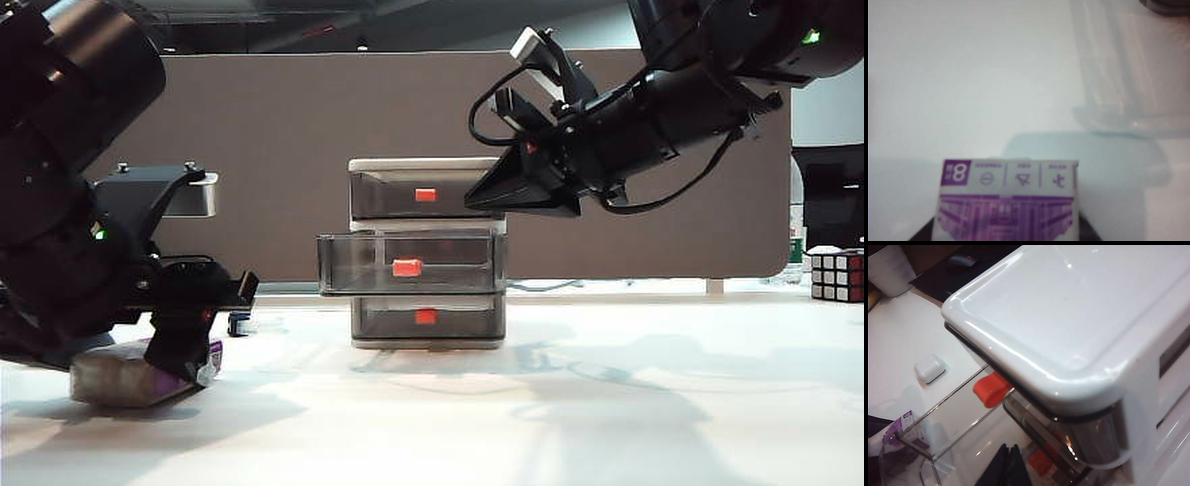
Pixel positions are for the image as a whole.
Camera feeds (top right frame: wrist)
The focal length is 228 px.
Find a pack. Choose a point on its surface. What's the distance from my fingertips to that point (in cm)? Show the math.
Where the fingertips would meet: at (1010, 212), depth ≈ 9.5 cm
Pack: at (1007, 198), depth ≈ 8.3 cm
Ahead = object depth − fingertip depth = 8.3 − 9.5 = -1.2 cm
Right of the fingertips ≈ 0.0 cm
Down from the fingertips ≈ -1.0 cm
Total distance = √(ahead² + right² + down²) = √((-1.2)² + 0.0² + (-1.0)²) = 1.6 cm
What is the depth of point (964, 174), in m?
0.09
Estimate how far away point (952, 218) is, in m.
0.08
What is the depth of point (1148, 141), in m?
0.12
